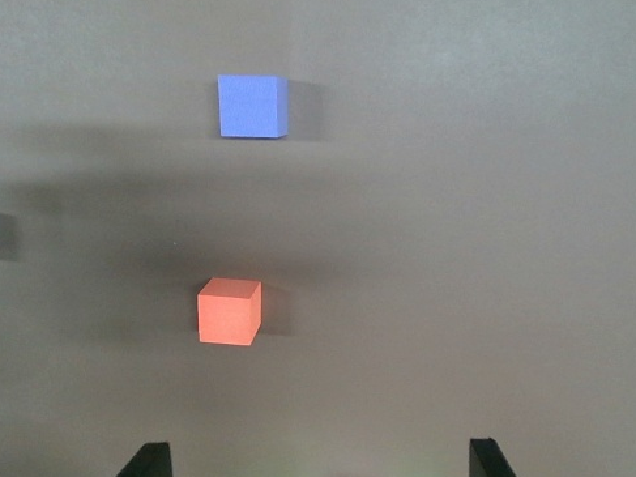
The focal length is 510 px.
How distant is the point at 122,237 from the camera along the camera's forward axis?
650 millimetres

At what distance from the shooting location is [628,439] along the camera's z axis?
633mm

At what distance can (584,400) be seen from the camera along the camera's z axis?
0.627m

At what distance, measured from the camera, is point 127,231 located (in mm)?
648

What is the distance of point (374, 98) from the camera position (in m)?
0.566

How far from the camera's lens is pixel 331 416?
0.681 meters

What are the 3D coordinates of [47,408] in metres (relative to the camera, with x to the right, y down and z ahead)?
(-0.386, 0.244, 0.737)

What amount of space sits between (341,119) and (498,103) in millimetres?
174

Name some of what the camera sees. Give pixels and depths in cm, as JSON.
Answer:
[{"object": "purple block", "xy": [254, 107], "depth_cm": 52.7}, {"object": "orange block", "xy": [229, 312], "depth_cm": 59.5}]

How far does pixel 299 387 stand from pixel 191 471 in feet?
0.728

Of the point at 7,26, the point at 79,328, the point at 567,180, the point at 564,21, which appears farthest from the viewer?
the point at 79,328

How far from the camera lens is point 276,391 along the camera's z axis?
682 mm

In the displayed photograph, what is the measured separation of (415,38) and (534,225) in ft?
0.822

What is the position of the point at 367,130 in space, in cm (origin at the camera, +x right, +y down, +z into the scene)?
(5.7, -12.2, 57.6)

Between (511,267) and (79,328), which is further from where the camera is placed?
(79,328)

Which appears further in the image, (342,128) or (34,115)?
(34,115)

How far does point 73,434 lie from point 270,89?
0.578 metres

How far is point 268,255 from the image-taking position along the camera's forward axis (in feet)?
2.071
